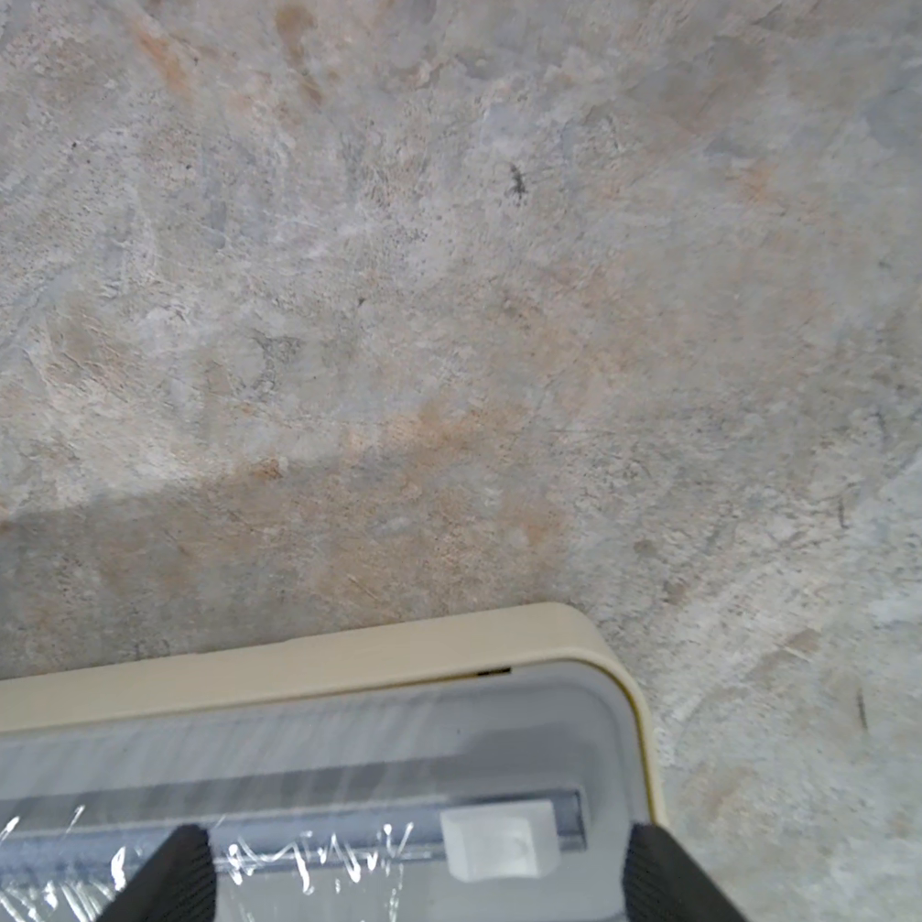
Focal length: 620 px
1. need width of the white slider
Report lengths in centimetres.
It measures about 1.3 centimeters.
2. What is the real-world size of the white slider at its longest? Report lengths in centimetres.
It measures roughly 2.1 centimeters.
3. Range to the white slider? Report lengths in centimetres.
Roughly 11.4 centimeters.
